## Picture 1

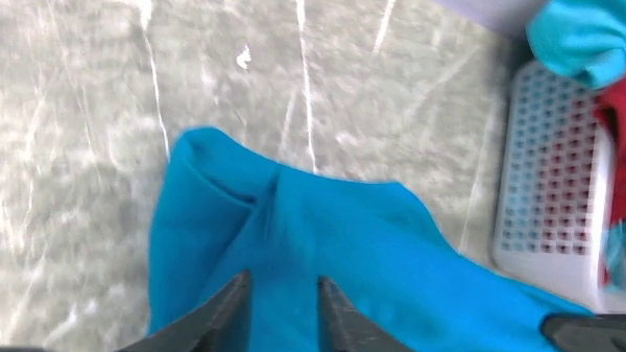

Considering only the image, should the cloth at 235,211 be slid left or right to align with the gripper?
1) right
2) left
1)
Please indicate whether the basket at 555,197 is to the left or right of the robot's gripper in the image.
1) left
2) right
2)
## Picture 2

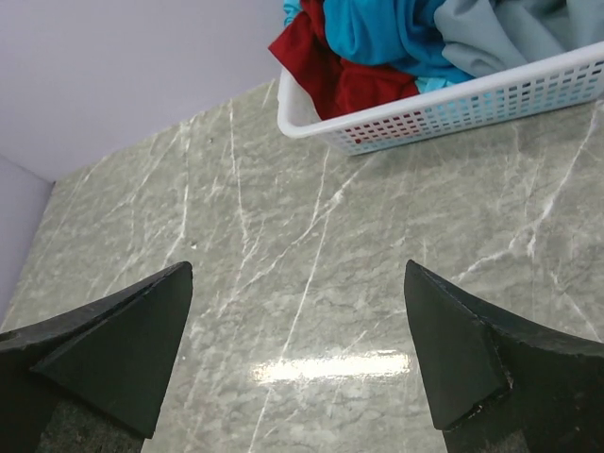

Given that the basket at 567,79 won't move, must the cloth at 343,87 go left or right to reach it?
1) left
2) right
2)
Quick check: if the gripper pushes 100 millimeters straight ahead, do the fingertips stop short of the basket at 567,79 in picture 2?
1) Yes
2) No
1)
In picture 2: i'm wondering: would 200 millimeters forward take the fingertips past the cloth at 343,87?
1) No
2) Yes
1)
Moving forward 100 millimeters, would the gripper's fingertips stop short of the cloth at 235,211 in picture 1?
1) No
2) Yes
1)
